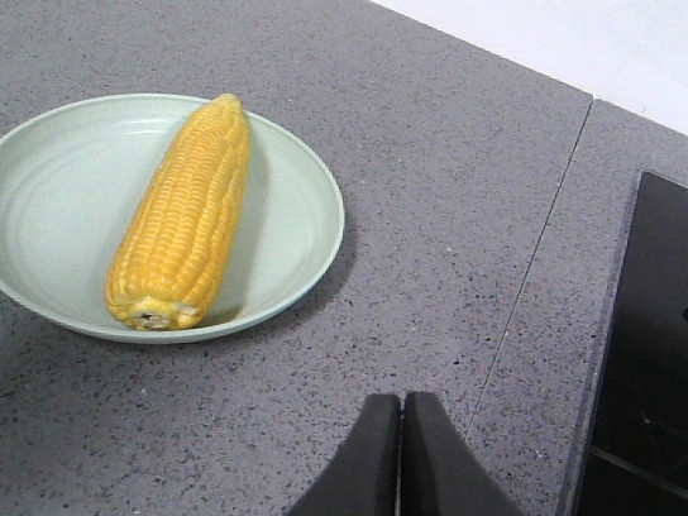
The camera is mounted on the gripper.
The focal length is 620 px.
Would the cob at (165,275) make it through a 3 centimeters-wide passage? no
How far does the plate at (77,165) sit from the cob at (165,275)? 13.8 centimeters
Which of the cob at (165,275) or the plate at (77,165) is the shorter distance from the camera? the cob
